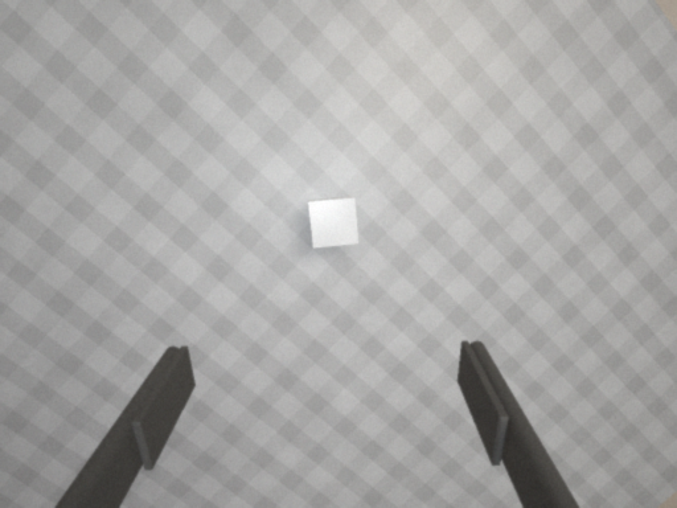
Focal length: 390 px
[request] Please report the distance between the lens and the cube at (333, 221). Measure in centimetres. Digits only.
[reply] 29.2
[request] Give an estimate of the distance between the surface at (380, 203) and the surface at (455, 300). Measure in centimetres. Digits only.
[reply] 11.3
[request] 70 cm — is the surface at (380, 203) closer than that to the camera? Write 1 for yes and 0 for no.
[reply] 1
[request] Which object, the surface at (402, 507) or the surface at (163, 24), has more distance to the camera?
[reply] surface at (402, 507)
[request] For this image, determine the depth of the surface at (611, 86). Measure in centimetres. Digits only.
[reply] 32.5
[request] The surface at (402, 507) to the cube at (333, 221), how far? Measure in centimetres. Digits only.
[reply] 30.2
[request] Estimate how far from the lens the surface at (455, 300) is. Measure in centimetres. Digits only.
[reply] 35.0
